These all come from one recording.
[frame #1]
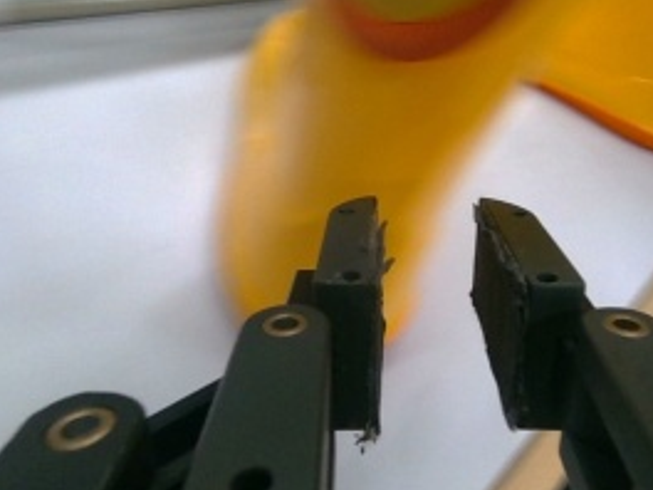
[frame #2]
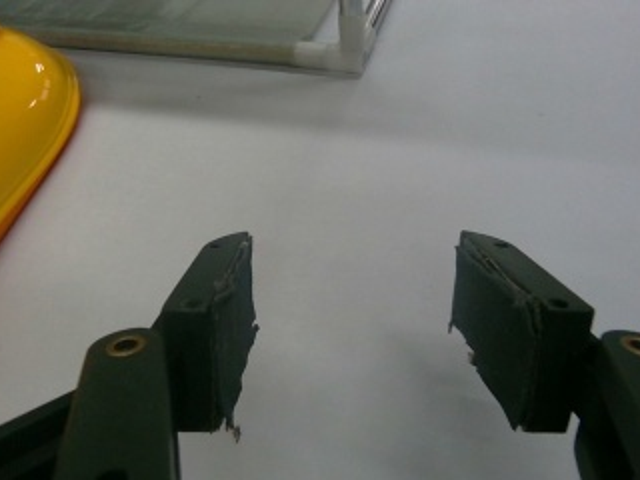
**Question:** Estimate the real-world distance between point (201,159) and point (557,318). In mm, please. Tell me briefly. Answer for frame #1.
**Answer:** ~180 mm

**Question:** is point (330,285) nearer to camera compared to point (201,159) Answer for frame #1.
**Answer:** yes

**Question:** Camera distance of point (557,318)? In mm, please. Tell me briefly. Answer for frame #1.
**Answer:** Maybe 78 mm.

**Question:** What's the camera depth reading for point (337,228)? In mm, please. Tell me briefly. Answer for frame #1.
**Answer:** Point (337,228) sits about 100 mm away.

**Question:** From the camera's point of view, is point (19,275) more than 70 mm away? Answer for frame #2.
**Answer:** yes

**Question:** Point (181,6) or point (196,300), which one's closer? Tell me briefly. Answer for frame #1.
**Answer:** The closer one is point (196,300).

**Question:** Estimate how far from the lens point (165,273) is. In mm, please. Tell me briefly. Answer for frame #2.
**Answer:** The depth is 152 mm.

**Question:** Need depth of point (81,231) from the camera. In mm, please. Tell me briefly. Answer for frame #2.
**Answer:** It's 167 mm away.

